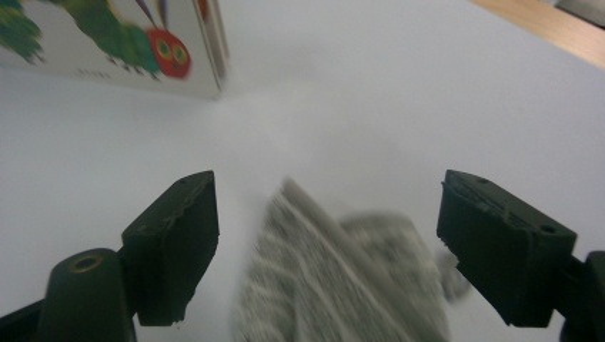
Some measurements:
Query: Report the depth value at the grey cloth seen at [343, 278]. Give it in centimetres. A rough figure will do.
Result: Roughly 17 cm from the viewpoint.
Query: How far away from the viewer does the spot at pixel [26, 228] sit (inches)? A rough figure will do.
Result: The spot at pixel [26, 228] sits about 7 in away.
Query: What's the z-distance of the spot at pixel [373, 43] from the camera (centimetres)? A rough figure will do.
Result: Somewhere near 27 cm.
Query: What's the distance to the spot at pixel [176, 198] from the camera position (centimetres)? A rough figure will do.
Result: About 8 cm.
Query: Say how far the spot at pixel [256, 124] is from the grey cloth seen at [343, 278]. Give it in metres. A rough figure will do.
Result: 0.12 m
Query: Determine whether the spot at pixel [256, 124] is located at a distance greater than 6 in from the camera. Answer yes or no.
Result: Yes
